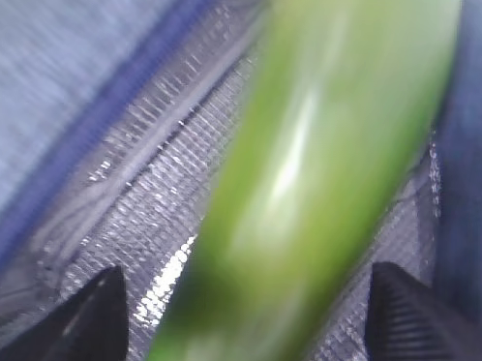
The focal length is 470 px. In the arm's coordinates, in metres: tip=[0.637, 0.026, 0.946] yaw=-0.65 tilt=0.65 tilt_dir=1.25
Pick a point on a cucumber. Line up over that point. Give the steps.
Cucumber: at (341, 108)
Spot straight below the gripper: (310, 285)
Offset right in the picture ≈ 0.026 m
Offset up in the picture ≈ 0.037 m
Picture right, in the arm's axes = (cos(yaw), sin(yaw)) = (cos(-0.65), sin(-0.65)) = (0.796, -0.605)
Picture up, in the arm's axes = (-sin(yaw), cos(yaw)) = (0.605, 0.796)
Move = offset right * picture right + offset up * picture up = 0.026 * (0.796, -0.605) + 0.037 * (0.605, 0.796) = (0.043, 0.014) m
New position = tip + move = (0.637, 0.026) + (0.043, 0.014) = (0.680, 0.040) m
Length of the move = sqrt(0.043^2 + 0.014^2) = 0.045 m
Lined up before moving (within 0.02 m)? 0.045 >= 0.02, so no
